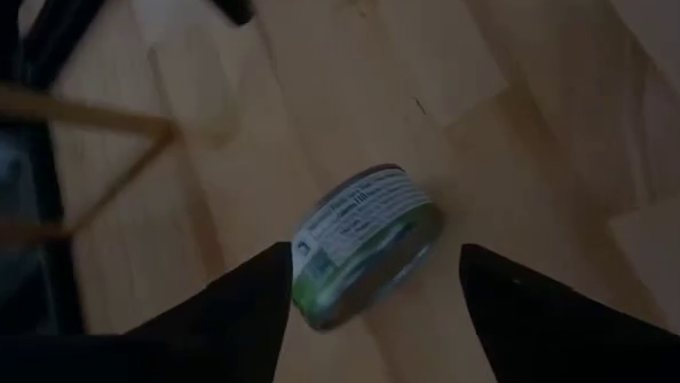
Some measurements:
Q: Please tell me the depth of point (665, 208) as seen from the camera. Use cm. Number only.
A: 14.9
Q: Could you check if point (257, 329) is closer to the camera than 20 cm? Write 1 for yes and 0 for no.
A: 1
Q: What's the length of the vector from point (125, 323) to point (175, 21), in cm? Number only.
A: 30.7
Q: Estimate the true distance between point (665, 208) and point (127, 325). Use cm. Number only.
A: 44.5
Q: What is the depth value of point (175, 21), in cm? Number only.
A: 35.5
